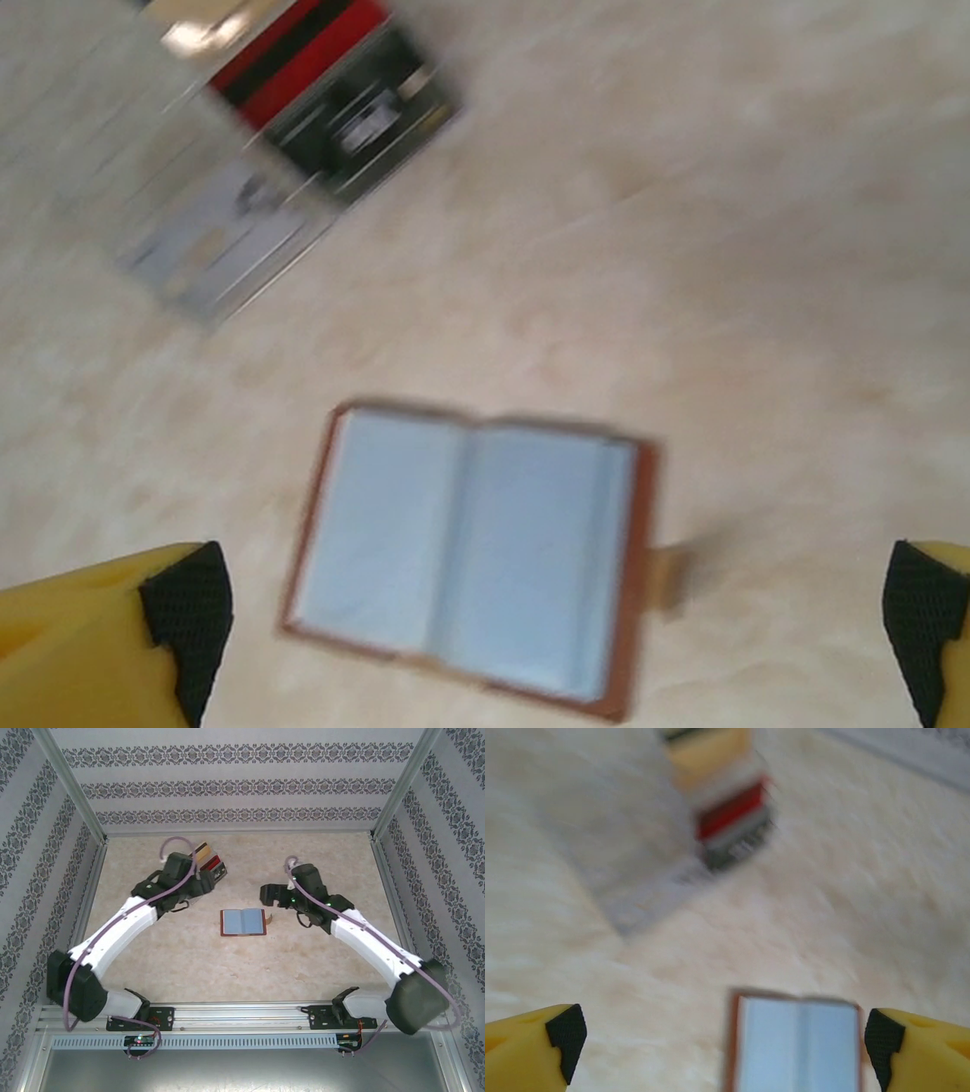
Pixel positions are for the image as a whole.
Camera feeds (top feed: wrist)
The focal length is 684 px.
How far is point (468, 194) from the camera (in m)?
0.354
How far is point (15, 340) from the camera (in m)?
0.438
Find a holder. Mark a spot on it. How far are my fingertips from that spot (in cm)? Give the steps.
Where the fingertips would meet: pixel (559, 577), depth ≈ 9.3 cm
Holder: pixel (468, 555), depth ≈ 28.1 cm
Ahead = object depth − fingertip depth = 28.1 − 9.3 = 18.8 cm
Right of the fingertips ≈ -3.6 cm
Down from the fingertips ≈ 6.2 cm
Distance = √(ahead² + right² + down²) = √(18.8² + (-3.6)² + 6.2²) = 20.1 cm
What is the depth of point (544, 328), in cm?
31.4
